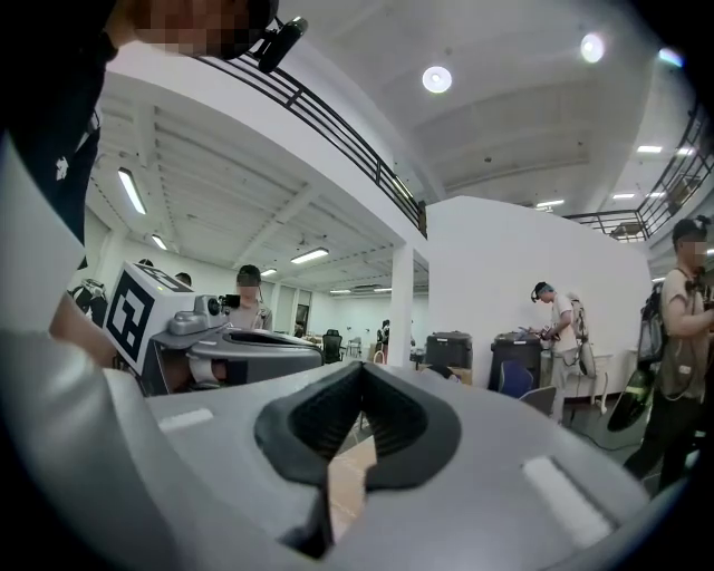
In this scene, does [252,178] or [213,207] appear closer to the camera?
[252,178]

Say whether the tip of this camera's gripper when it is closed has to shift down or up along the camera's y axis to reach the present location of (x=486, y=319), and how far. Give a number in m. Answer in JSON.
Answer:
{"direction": "down", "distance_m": 0.570}

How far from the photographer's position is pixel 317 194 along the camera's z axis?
1707mm

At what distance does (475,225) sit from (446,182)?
163.28 inches

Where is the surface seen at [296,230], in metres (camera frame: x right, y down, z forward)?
(-1.164, -0.913, 2.885)

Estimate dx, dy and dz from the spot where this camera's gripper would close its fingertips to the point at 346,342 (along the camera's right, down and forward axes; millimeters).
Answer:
(-504, 2284, 5917)

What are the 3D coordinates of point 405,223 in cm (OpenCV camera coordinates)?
(72.1, -90.2, 254.5)

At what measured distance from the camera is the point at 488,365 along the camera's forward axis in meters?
2.082

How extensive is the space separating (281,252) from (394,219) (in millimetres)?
2972

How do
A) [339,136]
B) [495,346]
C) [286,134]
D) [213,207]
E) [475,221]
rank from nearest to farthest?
[286,134]
[495,346]
[339,136]
[213,207]
[475,221]

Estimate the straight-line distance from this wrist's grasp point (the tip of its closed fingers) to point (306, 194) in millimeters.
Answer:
2032

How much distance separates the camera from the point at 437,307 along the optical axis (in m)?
2.861

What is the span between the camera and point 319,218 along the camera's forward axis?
2491 mm

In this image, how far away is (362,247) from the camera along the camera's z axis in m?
3.420

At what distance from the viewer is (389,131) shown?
3.103m

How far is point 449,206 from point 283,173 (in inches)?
123.13

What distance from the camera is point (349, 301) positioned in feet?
20.387

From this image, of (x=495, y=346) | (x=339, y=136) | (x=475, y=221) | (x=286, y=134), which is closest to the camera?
(x=286, y=134)

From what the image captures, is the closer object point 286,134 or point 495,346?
point 286,134

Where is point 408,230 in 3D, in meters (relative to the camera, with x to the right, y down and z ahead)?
(0.794, -0.816, 2.619)

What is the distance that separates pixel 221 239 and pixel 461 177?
7.793m

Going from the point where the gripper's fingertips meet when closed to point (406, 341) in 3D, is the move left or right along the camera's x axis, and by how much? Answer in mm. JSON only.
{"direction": "right", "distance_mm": 646}

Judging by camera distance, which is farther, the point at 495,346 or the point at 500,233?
the point at 500,233

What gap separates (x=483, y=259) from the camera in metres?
2.485

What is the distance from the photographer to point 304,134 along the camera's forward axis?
120.6cm

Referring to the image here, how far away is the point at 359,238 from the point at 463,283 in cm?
202.4

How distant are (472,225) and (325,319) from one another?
17.074ft
